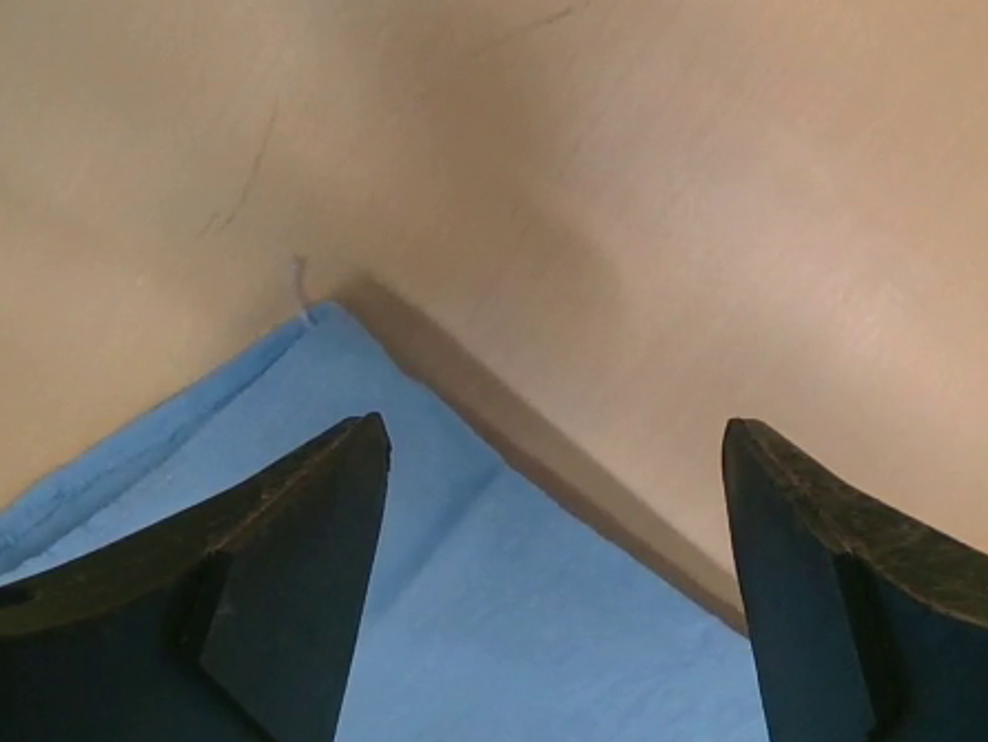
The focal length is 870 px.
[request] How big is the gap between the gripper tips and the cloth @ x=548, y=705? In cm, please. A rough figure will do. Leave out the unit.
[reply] 10
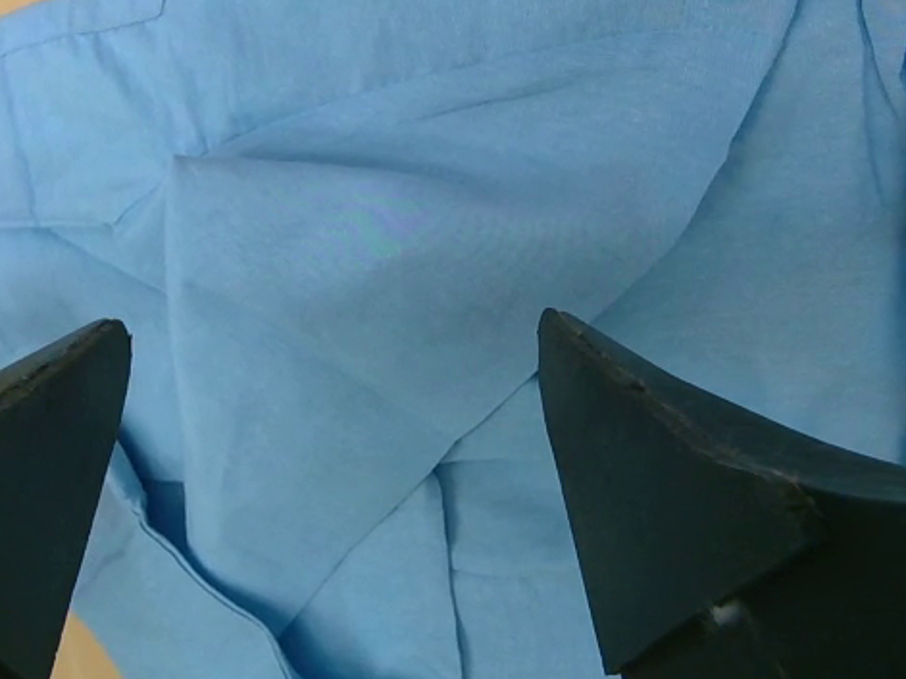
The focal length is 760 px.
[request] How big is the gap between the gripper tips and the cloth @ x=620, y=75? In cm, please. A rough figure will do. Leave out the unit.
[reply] 11
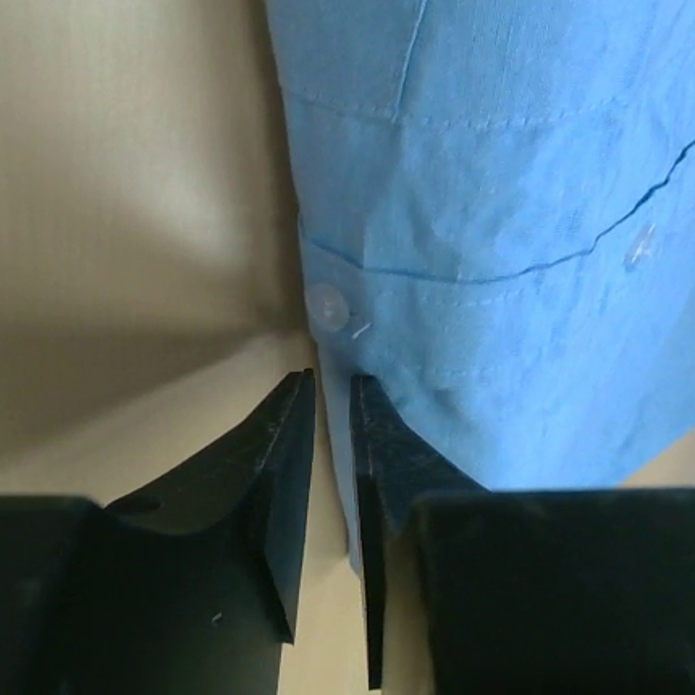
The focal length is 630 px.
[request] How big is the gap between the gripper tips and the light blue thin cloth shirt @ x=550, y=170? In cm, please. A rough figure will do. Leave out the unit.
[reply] 7
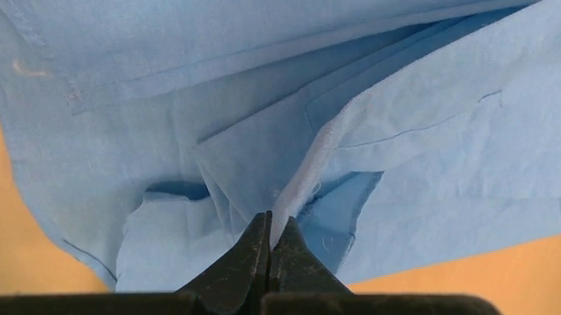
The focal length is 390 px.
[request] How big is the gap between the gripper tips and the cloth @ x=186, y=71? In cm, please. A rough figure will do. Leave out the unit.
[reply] 7
